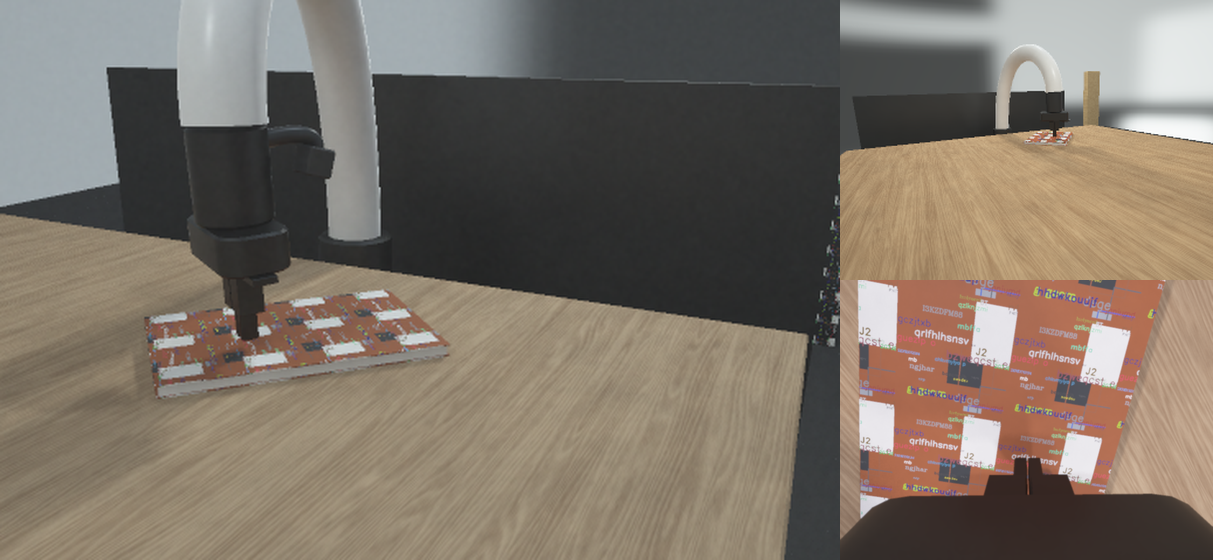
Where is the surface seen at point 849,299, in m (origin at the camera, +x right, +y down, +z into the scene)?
(-0.101, -0.068, 0.127)

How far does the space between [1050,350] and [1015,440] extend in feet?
0.19

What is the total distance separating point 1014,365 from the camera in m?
0.13

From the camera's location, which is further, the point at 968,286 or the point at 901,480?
the point at 901,480

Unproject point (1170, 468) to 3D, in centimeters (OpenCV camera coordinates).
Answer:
(10.1, 3.4, 15.7)

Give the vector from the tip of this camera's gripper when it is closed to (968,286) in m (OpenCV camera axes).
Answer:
(-0.031, -0.098, -0.018)

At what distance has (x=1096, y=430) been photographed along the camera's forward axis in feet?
0.45

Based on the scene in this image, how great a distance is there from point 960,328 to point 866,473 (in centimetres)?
10.8

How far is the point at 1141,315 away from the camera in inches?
4.83

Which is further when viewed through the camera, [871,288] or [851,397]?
[851,397]

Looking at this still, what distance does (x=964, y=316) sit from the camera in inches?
4.78

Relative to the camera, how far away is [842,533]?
0.543ft

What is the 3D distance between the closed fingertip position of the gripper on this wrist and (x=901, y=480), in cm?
8.2

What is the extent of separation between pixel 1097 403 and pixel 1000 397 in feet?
0.19

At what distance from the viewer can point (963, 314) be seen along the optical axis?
0.397 feet

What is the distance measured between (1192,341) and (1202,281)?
32 millimetres

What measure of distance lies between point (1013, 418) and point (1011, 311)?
0.194ft

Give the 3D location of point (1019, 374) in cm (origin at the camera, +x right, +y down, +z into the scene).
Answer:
(-0.4, -2.6, 12.9)

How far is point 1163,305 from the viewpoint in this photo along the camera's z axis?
13.1 centimetres

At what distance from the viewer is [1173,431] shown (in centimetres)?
15.0

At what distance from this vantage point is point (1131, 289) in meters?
0.12
